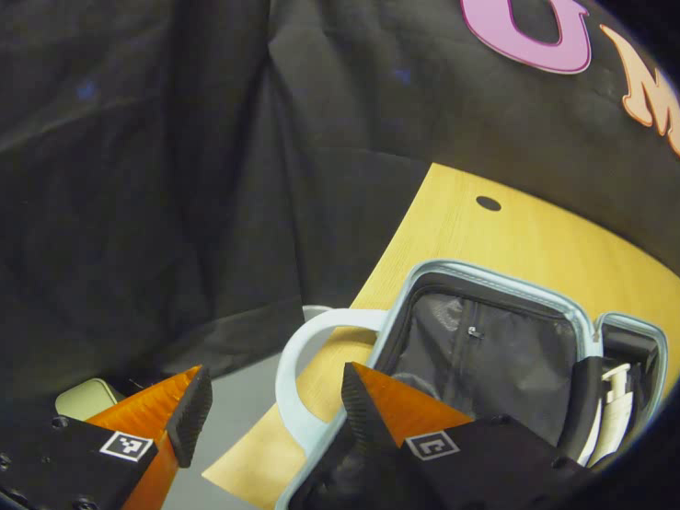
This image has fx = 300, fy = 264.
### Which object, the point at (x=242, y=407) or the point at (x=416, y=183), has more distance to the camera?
the point at (x=242, y=407)

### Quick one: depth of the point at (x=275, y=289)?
35.5 inches

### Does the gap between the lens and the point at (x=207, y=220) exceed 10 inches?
yes

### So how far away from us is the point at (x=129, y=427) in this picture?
2.4 inches

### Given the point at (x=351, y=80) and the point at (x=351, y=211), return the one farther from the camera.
the point at (x=351, y=211)

